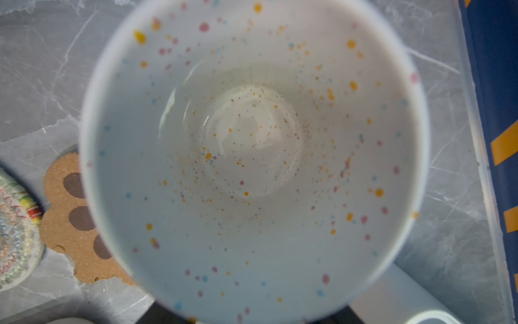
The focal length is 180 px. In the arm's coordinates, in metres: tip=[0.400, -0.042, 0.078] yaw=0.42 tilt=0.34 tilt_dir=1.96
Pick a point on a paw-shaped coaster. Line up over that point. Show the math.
Paw-shaped coaster: at (69, 233)
Going straight down, the gripper lands at: (250, 208)
Error right in the image ≈ -0.150 m
Error up in the image ≈ -0.016 m
Image right, in the arm's axes = (cos(yaw), sin(yaw)) = (cos(0.42), sin(0.42)) = (0.913, 0.408)
Image up, in the arm's axes = (-sin(yaw), cos(yaw)) = (-0.408, 0.913)
Move = error right × image right + error up × image up = -0.150 × (0.913, 0.408) + (-0.016) × (-0.408, 0.913) = (-0.130, -0.076) m
Target = tip + move = (0.400, -0.042) + (-0.130, -0.076) = (0.270, -0.118) m
Distance to move = √((-0.130)² + (-0.076)²) = 0.151 m
Lined up already (within 0.02 m)? 0.151 ≥ 0.02, so no
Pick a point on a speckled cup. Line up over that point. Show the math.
Speckled cup: at (256, 136)
Going straight down, the gripper lands at: (250, 208)
Error right in the image ≈ 0.005 m
Error up in the image ≈ 0.058 m
Image right, in the arm's axes = (cos(yaw), sin(yaw)) = (cos(0.42), sin(0.42)) = (0.913, 0.408)
Image up, in the arm's axes = (-sin(yaw), cos(yaw)) = (-0.408, 0.913)
Move = error right × image right + error up × image up = 0.005 × (0.913, 0.408) + 0.058 × (-0.408, 0.913) = (-0.019, 0.055) m
Target = tip + move = (0.400, -0.042) + (-0.019, 0.055) = (0.381, 0.013) m
Distance to move = √((-0.019)² + 0.055²) = 0.058 m
Lined up already (within 0.02 m)? 0.058 ≥ 0.02, so no
